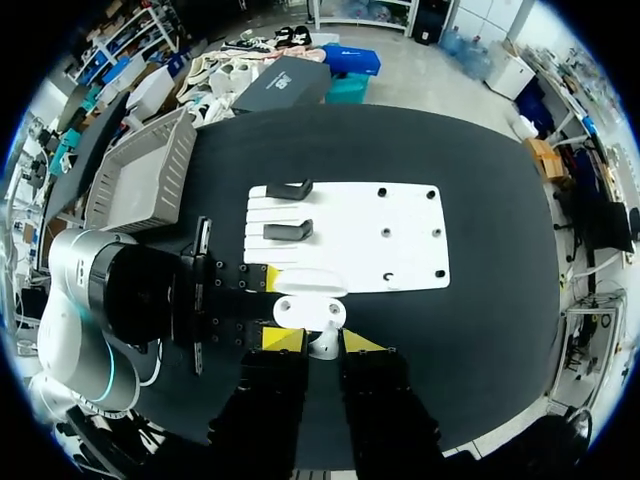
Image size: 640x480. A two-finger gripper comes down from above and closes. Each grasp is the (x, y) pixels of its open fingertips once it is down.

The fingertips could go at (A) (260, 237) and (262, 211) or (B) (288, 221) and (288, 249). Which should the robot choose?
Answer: B

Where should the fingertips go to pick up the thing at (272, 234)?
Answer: [[290, 220], [291, 249]]

